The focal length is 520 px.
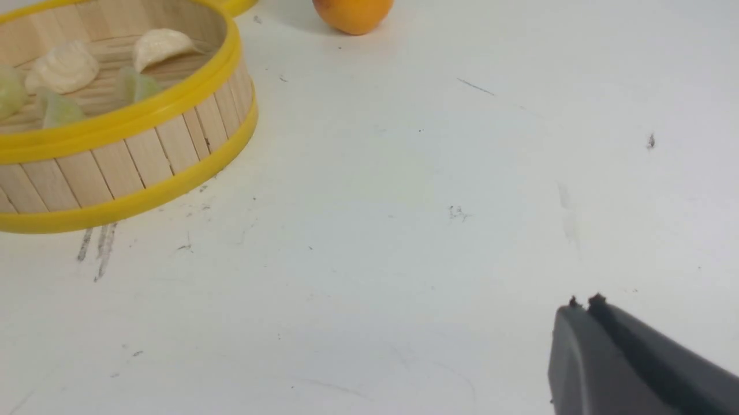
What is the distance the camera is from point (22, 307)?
0.906 feet

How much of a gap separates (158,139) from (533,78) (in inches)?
11.25

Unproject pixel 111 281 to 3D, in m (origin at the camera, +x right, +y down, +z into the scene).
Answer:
(-0.146, 0.035, 0.287)

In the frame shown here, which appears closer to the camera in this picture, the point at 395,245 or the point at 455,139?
the point at 395,245

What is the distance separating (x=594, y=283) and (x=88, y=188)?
28.4cm

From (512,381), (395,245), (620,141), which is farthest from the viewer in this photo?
(620,141)

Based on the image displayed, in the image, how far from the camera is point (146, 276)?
0.947ft

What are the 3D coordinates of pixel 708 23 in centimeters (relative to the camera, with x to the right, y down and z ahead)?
(29.7, -17.6, 47.6)

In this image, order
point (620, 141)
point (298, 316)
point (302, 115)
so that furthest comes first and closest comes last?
point (302, 115) → point (620, 141) → point (298, 316)

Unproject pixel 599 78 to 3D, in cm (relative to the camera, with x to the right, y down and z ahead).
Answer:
(17.3, -11.1, 41.7)

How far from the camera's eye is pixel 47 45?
434mm

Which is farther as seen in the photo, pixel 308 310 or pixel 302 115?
pixel 302 115

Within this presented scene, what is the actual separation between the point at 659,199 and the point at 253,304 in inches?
9.42

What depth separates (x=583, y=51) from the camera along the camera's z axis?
452 mm

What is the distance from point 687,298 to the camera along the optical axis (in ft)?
0.842

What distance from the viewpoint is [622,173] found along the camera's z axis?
1.080ft

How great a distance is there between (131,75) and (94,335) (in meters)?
0.203

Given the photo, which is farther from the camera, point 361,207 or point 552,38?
point 552,38

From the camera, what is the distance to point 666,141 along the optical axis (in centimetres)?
35.0

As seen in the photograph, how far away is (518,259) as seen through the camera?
282 millimetres

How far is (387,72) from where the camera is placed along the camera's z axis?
1.465ft

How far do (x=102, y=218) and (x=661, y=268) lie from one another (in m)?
0.318

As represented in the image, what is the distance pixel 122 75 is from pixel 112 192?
0.121 m
